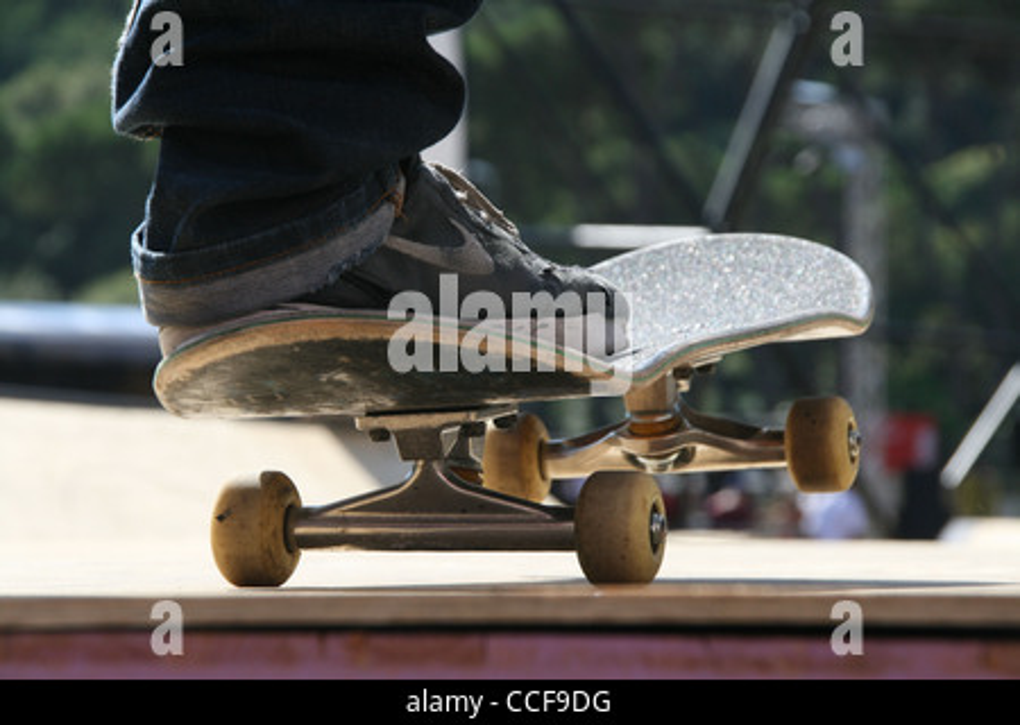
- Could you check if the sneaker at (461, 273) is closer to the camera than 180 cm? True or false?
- true
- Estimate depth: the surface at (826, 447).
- I'd say 121.9 cm.
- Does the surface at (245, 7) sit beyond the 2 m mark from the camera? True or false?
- false
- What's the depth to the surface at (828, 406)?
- Estimated at 122.1 cm.
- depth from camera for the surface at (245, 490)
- The surface at (245, 490) sits about 110.2 cm away.
